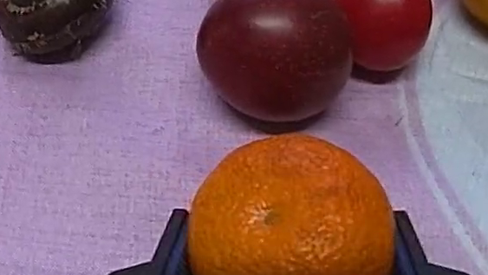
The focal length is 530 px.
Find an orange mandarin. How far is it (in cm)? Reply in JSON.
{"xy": [292, 237], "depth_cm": 9.6}
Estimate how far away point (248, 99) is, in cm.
13.2
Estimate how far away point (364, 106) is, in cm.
15.4
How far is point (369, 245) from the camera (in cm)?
10.0
